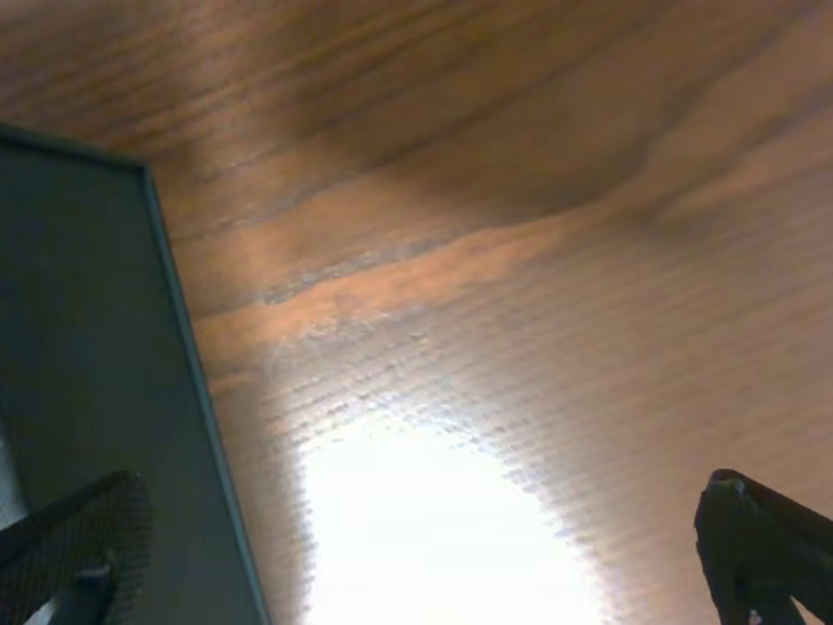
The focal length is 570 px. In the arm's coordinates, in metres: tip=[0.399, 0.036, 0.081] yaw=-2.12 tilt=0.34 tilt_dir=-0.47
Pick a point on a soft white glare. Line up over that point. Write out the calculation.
Soft white glare: at (439, 549)
Going straight down, the gripper lands at: (430, 393)
Offset right in the image ≈ 0.003 m
Offset up in the image ≈ -0.055 m
Image right, in the arm's axes = (cos(yaw), sin(yaw)) = (cos(-2.12), sin(-2.12)) = (-0.522, -0.853)
Image up, in the arm's axes = (-sin(yaw), cos(yaw)) = (0.853, -0.522)
Move = offset right · image right + offset up · image up = 0.003 · (-0.522, -0.853) + (-0.055) · (0.853, -0.522) = (-0.048, 0.026) m
Target = tip + move = (0.399, 0.036) + (-0.048, 0.026) = (0.351, 0.062) m
Length of the move = √((-0.048)² + 0.026²) = 0.055 m
Lined up before the move (within 0.02 m)? 0.055 ≥ 0.02, so no
